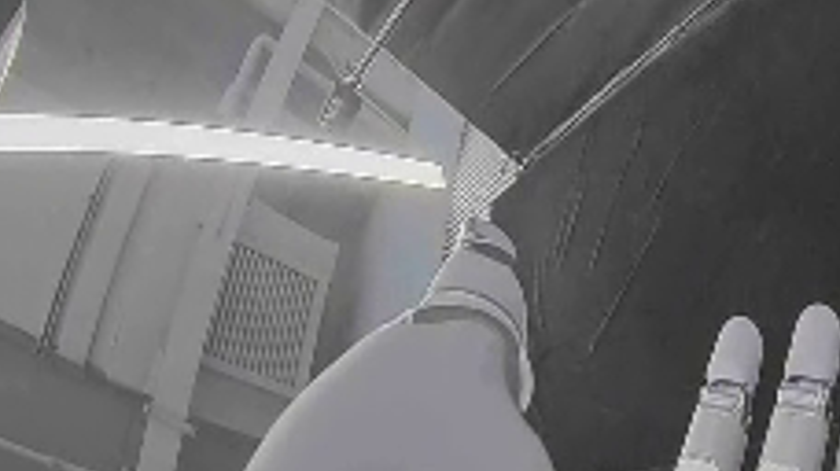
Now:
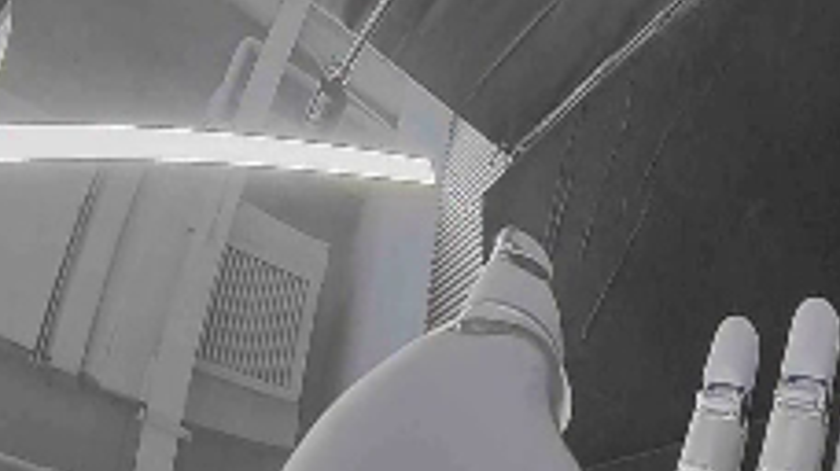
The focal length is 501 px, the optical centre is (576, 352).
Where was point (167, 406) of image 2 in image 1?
[172, 401]
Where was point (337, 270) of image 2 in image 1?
[345, 271]
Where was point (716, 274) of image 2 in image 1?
[724, 284]
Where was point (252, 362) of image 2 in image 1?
[259, 359]
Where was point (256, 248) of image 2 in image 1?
[264, 246]
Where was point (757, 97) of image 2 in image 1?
[771, 116]
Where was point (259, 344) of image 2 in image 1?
[267, 341]
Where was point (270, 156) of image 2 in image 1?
[281, 155]
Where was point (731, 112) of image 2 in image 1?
[744, 130]
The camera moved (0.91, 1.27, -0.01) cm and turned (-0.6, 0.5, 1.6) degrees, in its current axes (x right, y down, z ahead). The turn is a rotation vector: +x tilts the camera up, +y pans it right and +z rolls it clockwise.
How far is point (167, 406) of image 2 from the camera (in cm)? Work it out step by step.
Same point in image 1: (172, 401)
Lens distortion: too large to triangulate
Depth ≈ 156.3 cm
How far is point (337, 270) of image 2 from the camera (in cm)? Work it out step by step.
Same point in image 1: (345, 271)
Lens distortion: too large to triangulate
Depth ≈ 219.3 cm
